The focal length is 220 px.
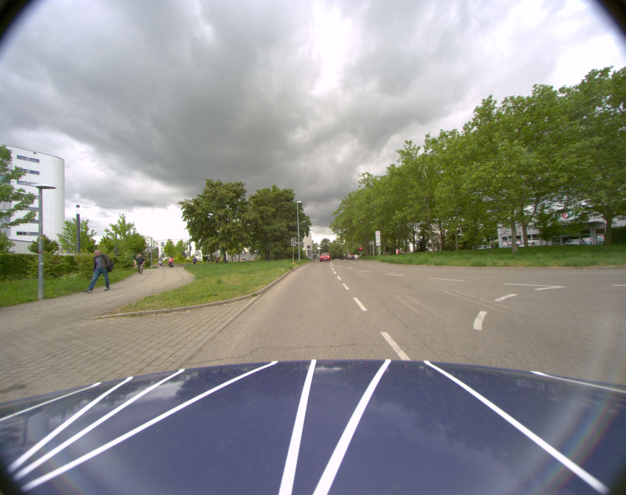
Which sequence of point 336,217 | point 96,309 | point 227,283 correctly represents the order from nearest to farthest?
point 96,309, point 227,283, point 336,217

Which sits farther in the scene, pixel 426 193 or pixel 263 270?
pixel 426 193

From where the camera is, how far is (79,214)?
18771mm

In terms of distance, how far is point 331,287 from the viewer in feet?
31.1

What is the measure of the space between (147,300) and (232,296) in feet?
8.72

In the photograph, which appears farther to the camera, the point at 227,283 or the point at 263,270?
the point at 263,270

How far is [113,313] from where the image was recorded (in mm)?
5998

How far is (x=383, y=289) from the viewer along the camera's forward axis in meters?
8.70

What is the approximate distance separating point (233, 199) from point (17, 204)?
1590cm

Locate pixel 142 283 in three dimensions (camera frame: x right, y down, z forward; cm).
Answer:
(-979, 190, 1257)

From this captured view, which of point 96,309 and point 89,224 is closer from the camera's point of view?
point 96,309

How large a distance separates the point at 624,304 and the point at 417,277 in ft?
22.3

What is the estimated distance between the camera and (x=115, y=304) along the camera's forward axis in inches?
275

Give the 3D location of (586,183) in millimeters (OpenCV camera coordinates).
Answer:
(20402, -5007, 16468)

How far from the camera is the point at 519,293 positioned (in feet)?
24.8

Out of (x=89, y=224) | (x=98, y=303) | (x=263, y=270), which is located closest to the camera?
(x=98, y=303)

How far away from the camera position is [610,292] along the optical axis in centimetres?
730

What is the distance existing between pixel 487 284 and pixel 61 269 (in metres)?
21.7

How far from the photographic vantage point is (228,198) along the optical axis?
75.4 feet

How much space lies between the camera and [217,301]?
663 cm

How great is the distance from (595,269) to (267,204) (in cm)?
2813

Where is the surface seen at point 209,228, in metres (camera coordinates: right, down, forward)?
(-12.15, -2.49, 25.39)

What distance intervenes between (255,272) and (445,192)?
16.4 m
